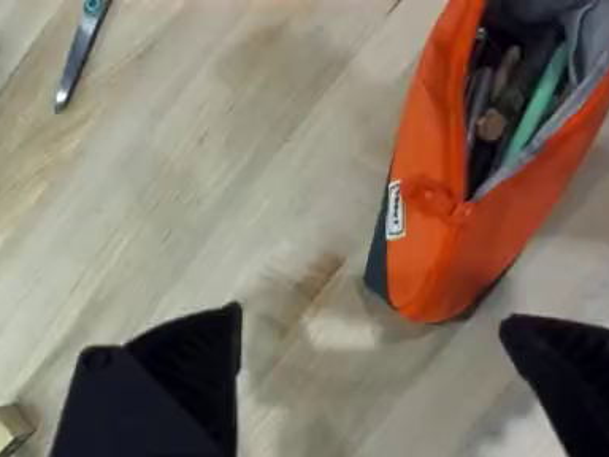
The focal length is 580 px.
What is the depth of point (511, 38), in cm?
37.9
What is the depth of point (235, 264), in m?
0.438
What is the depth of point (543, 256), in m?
0.393
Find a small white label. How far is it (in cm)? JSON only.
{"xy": [397, 208], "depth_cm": 36.7}
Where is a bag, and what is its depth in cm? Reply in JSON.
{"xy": [449, 237], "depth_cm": 32.0}
